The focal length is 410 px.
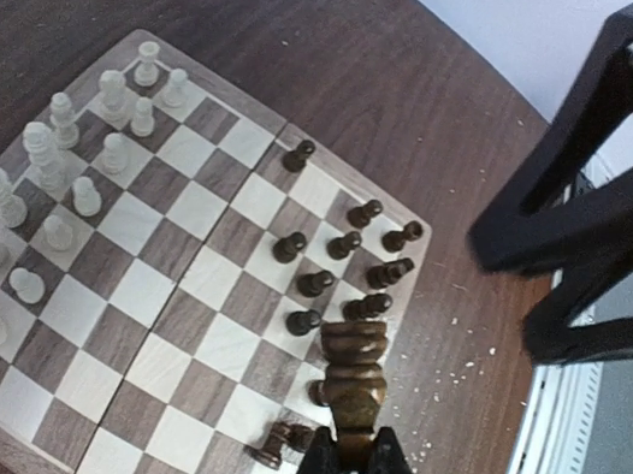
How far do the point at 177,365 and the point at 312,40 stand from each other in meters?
0.318

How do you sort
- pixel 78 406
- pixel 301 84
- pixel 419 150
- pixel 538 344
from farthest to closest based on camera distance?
1. pixel 419 150
2. pixel 301 84
3. pixel 78 406
4. pixel 538 344

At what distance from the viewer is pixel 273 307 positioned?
245 mm

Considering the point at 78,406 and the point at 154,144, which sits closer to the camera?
the point at 78,406

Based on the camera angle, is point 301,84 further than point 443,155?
No

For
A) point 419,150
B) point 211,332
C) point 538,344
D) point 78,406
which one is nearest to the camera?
point 538,344

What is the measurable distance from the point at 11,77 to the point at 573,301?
1.205 ft

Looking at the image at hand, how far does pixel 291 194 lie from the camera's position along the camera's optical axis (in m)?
0.275

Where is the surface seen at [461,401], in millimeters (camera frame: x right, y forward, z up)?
(120, 307, -139)

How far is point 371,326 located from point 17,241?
0.695 feet

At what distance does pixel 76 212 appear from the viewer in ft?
0.694

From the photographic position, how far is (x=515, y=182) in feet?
0.282

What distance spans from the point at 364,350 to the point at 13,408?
7.86 inches

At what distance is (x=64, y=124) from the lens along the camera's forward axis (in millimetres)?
199

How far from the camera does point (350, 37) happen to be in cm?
39.5

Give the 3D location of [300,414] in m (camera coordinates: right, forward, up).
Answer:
(-0.011, 0.229, -0.107)

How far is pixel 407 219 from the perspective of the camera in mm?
311

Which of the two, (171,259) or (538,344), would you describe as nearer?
(538,344)

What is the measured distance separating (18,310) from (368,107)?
32.8cm

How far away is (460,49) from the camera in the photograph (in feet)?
1.593

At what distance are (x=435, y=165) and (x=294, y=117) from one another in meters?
0.148

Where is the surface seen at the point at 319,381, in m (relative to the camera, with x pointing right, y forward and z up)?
(0.001, 0.240, -0.089)

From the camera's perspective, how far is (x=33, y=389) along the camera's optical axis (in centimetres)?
17.2
